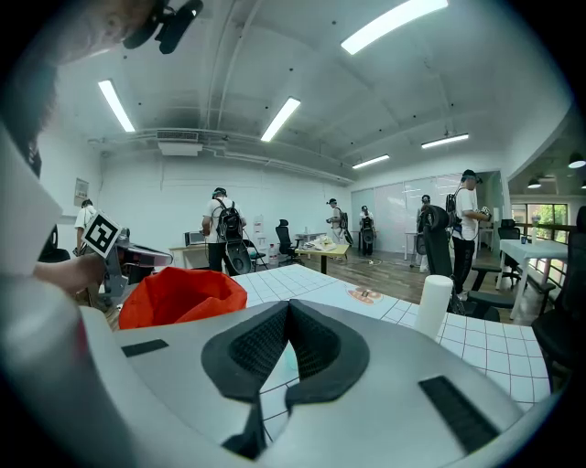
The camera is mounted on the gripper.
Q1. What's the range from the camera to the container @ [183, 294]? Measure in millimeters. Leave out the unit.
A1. 203

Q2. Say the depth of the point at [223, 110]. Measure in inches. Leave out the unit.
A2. 86.9

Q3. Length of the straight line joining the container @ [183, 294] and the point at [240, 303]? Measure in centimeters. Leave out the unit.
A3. 13.3

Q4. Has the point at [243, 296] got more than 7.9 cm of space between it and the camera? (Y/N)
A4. Y

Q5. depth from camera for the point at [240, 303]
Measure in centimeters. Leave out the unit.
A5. 17.0

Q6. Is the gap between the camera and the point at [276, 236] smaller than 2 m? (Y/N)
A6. N

